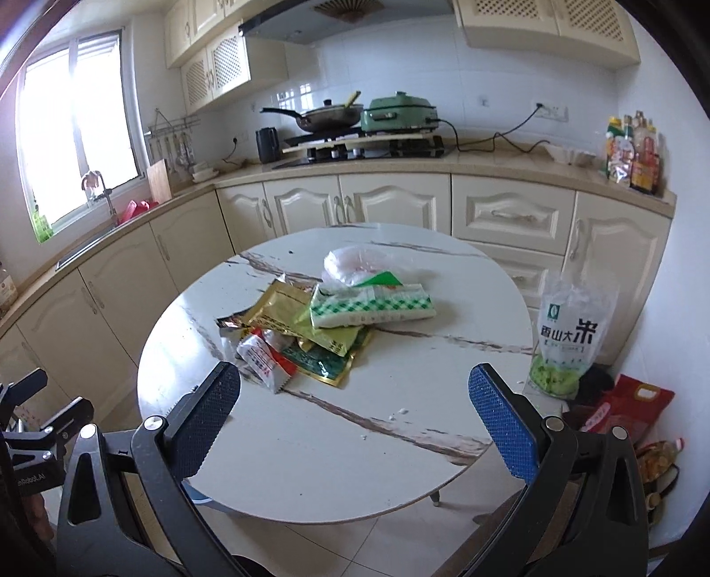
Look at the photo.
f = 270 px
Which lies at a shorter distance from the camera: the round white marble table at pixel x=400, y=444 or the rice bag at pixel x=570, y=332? round white marble table
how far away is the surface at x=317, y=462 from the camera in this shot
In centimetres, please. 18.8
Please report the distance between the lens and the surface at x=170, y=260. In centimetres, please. 116.9
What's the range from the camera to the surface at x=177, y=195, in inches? 48.2
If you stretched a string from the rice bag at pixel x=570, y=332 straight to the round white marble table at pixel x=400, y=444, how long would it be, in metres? 0.860
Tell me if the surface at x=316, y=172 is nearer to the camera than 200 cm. yes
